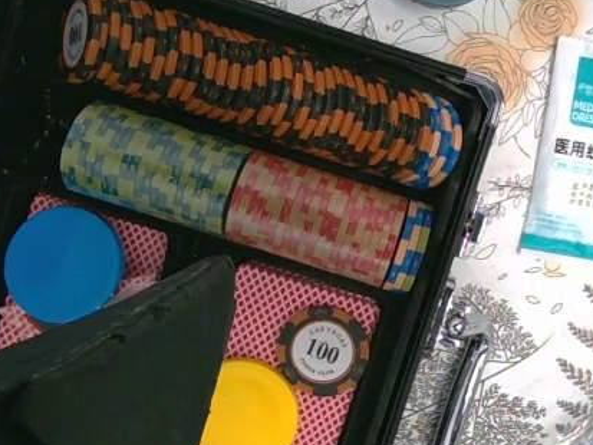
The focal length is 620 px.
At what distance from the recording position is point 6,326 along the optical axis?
0.302 meters

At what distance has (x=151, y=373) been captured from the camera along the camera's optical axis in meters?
0.113

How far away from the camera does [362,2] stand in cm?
27.9

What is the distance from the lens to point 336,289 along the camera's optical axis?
277 millimetres

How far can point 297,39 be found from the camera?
25.7 centimetres

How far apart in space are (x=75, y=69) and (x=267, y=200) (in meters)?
0.096

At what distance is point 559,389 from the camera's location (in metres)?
0.281

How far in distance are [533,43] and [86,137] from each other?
0.195m

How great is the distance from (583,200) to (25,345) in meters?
0.238

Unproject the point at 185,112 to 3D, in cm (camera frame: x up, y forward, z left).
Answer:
(4.6, 26.9, 4.4)

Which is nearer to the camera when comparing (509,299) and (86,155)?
(86,155)

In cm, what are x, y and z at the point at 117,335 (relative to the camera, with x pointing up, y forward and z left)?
(-1.7, 10.3, 2.7)

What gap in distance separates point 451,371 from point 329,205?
10.7 centimetres

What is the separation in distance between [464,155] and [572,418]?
5.66 inches

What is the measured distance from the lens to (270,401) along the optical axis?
0.276 m

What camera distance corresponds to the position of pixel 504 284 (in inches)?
11.06

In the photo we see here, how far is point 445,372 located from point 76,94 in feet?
0.676

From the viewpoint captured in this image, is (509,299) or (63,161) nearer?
(63,161)

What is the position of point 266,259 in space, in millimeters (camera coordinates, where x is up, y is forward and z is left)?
(-16, 280, 12)

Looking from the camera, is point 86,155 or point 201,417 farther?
point 86,155

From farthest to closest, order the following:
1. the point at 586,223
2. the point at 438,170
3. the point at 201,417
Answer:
the point at 586,223
the point at 438,170
the point at 201,417

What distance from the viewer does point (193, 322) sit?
13.1cm

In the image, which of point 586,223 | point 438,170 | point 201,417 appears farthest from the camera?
point 586,223
